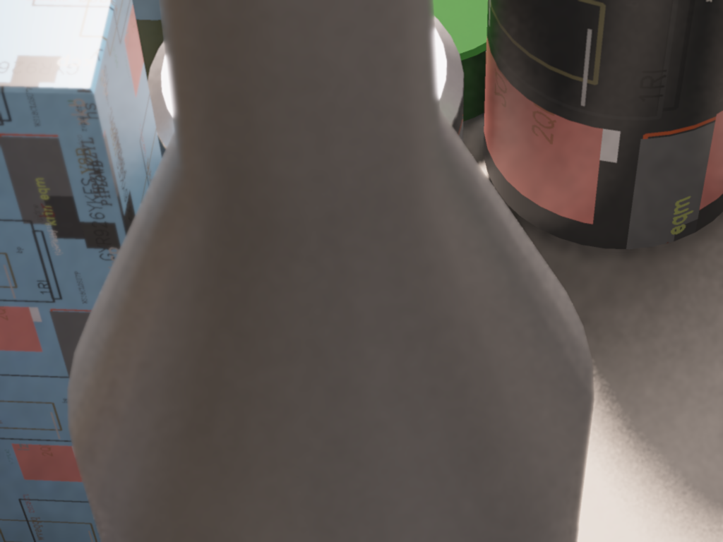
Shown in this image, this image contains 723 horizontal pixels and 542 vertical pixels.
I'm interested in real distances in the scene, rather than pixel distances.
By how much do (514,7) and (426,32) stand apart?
0.858 ft

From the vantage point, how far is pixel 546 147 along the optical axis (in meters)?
0.469

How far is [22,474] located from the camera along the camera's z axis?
0.416 metres

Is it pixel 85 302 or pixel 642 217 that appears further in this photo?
pixel 642 217

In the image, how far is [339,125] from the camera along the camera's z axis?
18.5 cm

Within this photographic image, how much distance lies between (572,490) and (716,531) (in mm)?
212

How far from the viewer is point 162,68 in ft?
1.299

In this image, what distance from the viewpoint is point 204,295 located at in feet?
0.674

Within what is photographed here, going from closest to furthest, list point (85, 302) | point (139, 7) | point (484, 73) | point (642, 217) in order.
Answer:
1. point (85, 302)
2. point (139, 7)
3. point (642, 217)
4. point (484, 73)

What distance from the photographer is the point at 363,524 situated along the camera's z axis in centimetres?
21.7

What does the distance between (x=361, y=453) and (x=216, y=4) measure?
0.064m

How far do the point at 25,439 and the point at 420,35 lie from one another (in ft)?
0.798

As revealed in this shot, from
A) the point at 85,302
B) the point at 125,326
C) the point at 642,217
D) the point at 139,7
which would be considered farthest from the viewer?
the point at 642,217

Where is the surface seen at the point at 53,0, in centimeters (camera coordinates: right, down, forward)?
(-5.9, -5.2, 32.5)

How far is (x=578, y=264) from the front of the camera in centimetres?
49.6

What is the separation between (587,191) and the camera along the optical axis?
474 millimetres

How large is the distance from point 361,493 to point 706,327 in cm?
28.3

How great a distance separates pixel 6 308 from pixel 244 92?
0.195 meters

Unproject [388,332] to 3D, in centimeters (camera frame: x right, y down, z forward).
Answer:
(0.3, 0.7, 20.5)

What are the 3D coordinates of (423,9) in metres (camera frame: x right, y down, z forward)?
(0.007, -0.028, 0.184)

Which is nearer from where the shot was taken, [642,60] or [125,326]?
[125,326]

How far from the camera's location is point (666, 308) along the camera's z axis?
0.485 metres
